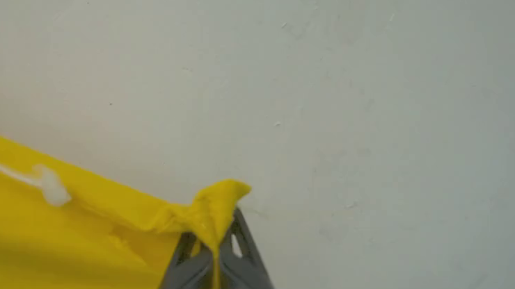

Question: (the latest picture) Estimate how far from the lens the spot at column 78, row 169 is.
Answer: 20.7 centimeters

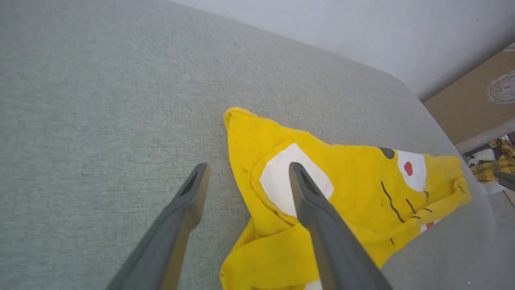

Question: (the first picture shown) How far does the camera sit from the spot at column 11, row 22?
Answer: 17.6 centimeters

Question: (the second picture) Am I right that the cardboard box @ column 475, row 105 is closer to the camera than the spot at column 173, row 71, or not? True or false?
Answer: false

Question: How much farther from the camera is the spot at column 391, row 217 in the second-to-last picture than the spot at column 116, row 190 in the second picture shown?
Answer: 13.8 centimeters

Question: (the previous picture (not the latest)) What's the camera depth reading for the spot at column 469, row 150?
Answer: 26.8 centimeters

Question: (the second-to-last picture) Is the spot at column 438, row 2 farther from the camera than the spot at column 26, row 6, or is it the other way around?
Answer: the spot at column 438, row 2

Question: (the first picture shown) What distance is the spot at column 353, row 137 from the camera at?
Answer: 24.5 centimeters

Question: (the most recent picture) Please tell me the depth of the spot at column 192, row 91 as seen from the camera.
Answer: 20.9 centimeters

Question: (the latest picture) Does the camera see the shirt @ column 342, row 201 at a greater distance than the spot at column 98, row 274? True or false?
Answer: true

